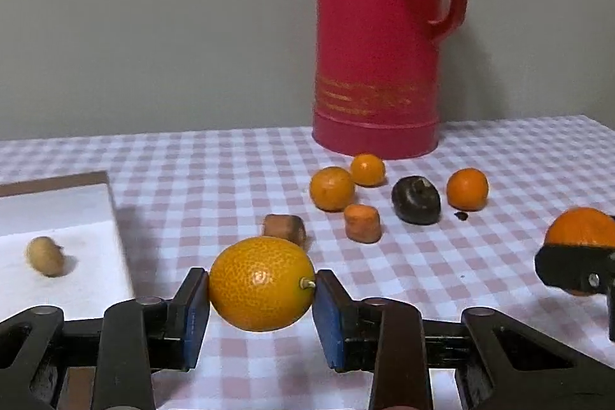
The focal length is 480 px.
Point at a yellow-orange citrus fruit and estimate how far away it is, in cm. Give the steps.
Pixel: (261, 284)
Edge pixels: (262, 236), (262, 332)
Apparent size = 332 − 236 = 96 px
Actual size ≈ 3.0 cm
Depth = focal length × actual size / apparent size = 480 × 3.0 / 96 = 15.0 cm
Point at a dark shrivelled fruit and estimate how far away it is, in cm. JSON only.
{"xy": [417, 199], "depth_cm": 36.5}
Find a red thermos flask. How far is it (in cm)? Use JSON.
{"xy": [381, 0], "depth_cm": 44.5}
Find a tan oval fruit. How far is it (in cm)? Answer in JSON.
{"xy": [46, 255], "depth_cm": 29.5}
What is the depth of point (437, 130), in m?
0.521
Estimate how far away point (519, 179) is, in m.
0.443
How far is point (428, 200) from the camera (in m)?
0.366
